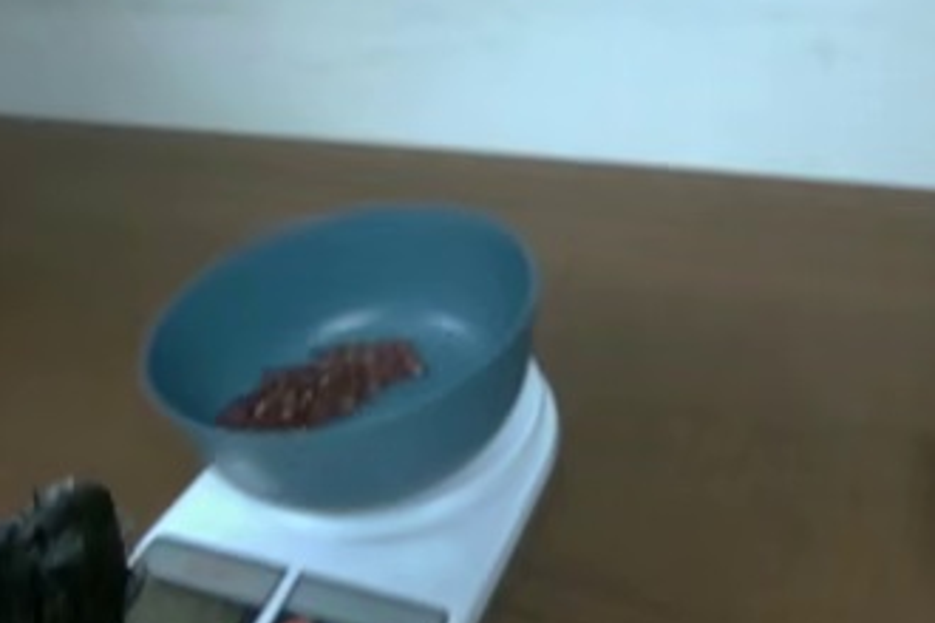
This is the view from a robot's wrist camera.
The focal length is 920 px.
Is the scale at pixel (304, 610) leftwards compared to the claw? yes
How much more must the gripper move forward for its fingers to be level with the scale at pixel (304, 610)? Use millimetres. 187 mm
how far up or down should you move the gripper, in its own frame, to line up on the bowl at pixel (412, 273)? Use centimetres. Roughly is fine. 16 cm down
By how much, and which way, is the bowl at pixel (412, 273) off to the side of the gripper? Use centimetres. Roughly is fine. 8 cm to the left
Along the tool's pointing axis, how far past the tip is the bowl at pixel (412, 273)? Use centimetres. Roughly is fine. 35 cm
